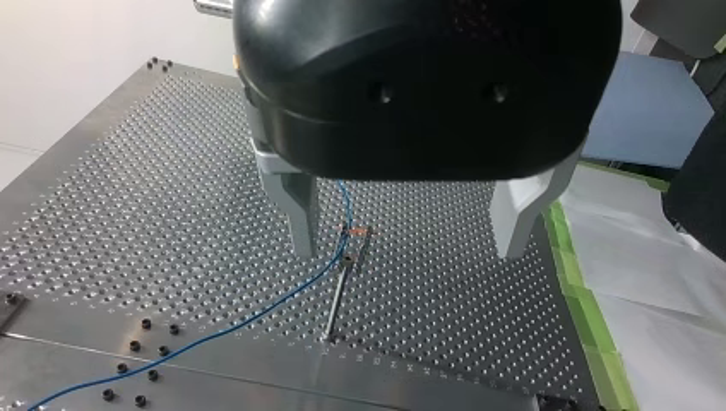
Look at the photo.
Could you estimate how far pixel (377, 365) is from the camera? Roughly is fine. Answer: about 594 mm
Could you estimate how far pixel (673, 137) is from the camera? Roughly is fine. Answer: about 1241 mm
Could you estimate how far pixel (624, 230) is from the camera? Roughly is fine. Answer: about 957 mm
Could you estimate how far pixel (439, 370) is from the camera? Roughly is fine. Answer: about 607 mm
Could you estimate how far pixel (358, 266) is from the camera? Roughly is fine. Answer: about 555 mm
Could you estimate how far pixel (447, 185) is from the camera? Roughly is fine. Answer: about 942 mm
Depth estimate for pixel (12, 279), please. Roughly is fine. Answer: about 576 mm
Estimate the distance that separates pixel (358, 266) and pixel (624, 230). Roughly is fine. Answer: about 626 mm
